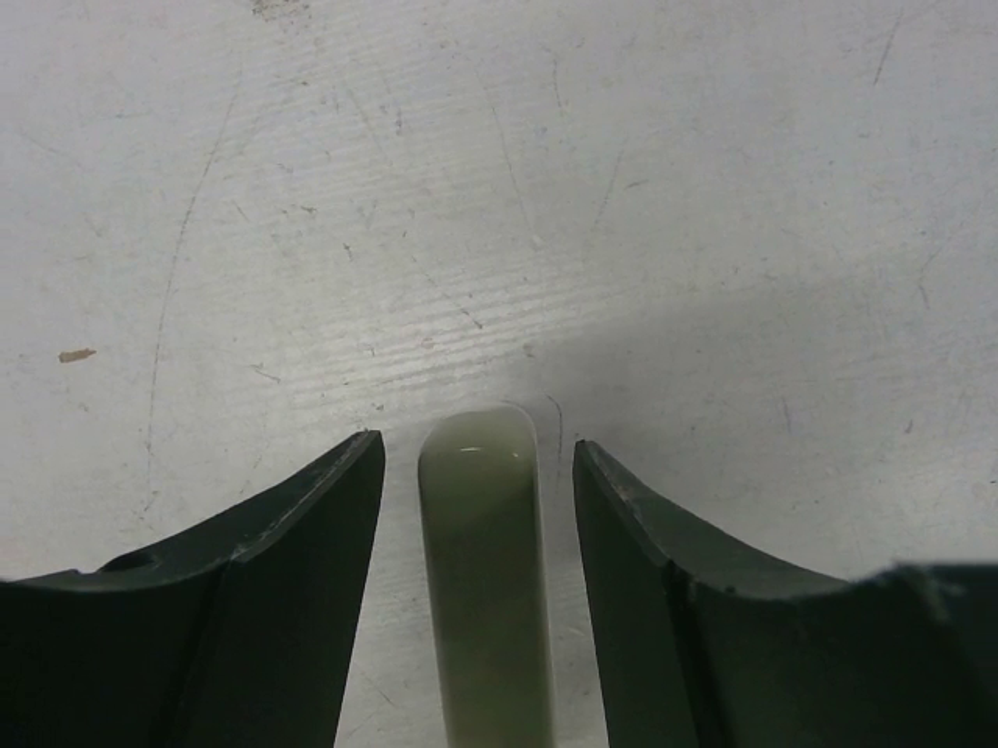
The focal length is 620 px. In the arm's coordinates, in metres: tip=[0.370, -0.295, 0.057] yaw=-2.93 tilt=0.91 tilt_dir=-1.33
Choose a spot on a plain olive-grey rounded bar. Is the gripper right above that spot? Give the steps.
Plain olive-grey rounded bar: pixel (485, 578)
Spot straight below the gripper: (475, 451)
Gap right in the picture ≈ 0.003 m
Gap up in the picture ≈ -0.027 m
Picture right, in the arm's axes = (cos(yaw), sin(yaw)) = (cos(-2.93), sin(-2.93)) = (-0.978, -0.210)
Picture up, in the arm's axes = (-sin(yaw), cos(yaw)) = (0.210, -0.978)
Move = gap right · picture right + gap up · picture up = 0.003 · (-0.978, -0.210) + (-0.027) · (0.210, -0.978) = (-0.009, 0.026) m
New position = tip + move = (0.370, -0.295) + (-0.009, 0.026) = (0.361, -0.269) m
Length of the move = √((-0.009)² + 0.026²) = 0.028 m
Lined up (within 0.02 m)? 0.028 ≥ 0.02, so no
